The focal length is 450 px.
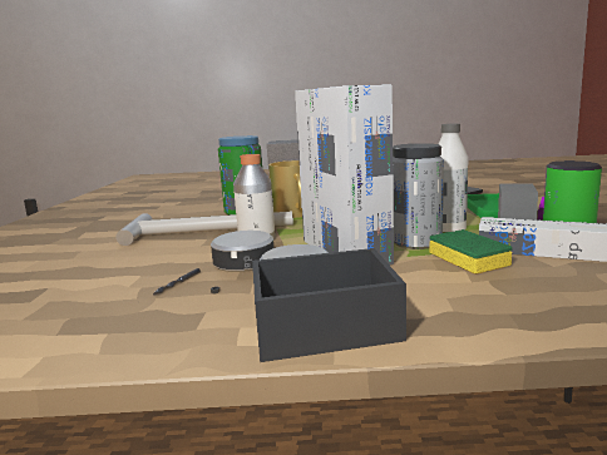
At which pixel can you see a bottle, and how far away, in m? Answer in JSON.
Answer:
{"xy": [454, 178], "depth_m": 0.691}

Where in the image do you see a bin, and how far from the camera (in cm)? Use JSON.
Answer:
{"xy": [327, 310], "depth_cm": 39.0}

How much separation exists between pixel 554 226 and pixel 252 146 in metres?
0.55

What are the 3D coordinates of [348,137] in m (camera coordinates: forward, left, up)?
(0.525, -0.053, 0.107)

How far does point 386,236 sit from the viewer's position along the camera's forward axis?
57.8cm

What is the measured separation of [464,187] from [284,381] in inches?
18.25

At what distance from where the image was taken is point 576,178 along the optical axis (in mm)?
613

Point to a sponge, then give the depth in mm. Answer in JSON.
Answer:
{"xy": [470, 251], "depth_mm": 547}

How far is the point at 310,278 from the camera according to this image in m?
0.48

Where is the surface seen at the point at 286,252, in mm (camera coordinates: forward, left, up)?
(560, 20, -30)

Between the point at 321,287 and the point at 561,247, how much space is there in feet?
1.09

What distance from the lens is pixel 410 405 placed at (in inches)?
68.97

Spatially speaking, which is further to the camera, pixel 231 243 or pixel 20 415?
pixel 231 243

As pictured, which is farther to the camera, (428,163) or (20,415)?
(428,163)

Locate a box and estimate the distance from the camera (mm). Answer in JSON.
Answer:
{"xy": [566, 240], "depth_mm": 565}

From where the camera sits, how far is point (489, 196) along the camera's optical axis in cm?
90.5

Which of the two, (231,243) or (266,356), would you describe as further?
(231,243)

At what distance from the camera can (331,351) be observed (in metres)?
0.40

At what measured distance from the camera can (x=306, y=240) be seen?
27.68 inches

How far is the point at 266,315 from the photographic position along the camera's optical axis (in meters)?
0.38

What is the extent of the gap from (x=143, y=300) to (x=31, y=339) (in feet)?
0.36
